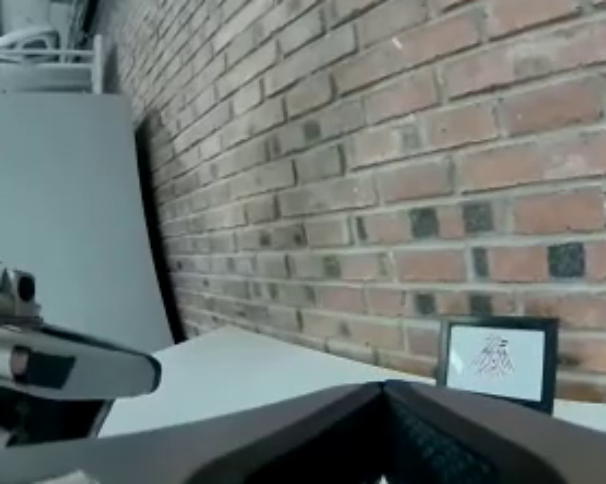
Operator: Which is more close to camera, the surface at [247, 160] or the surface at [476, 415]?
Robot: Pretty sure it's the surface at [476, 415].
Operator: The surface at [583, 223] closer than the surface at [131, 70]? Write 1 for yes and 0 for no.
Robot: 1
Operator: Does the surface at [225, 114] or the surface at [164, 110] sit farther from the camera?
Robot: That's the surface at [164, 110].
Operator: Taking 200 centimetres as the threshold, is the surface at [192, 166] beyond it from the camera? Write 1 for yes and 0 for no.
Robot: 0
